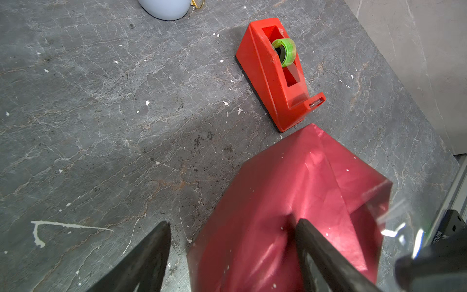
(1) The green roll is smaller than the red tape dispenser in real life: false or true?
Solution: true
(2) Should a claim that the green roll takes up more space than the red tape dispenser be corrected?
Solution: yes
